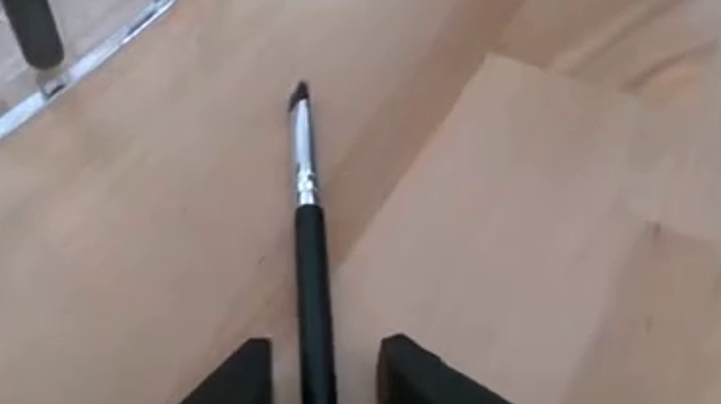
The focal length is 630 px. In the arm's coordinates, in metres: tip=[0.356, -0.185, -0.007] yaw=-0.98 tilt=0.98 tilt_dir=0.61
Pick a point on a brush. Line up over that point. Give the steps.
Brush: at (311, 257)
Where the gripper would land: (329, 371)
Gap right in the picture ≈ -0.001 m
Gap up in the picture ≈ 0.024 m
Picture right, in the arm's axes = (cos(yaw), sin(yaw)) = (cos(-0.98), sin(-0.98)) = (0.557, -0.830)
Picture up, in the arm's axes = (-sin(yaw), cos(yaw)) = (0.830, 0.557)
Move = gap right × picture right + gap up × picture up = -0.001 × (0.557, -0.830) + 0.024 × (0.830, 0.557) = (0.019, 0.014) m
Target = tip + move = (0.356, -0.185) + (0.019, 0.014) = (0.375, -0.171) m
Length of the move = √(0.019² + 0.014²) = 0.024 m
Already lined up (within 0.02 m)? 0.024 ≥ 0.02, so no
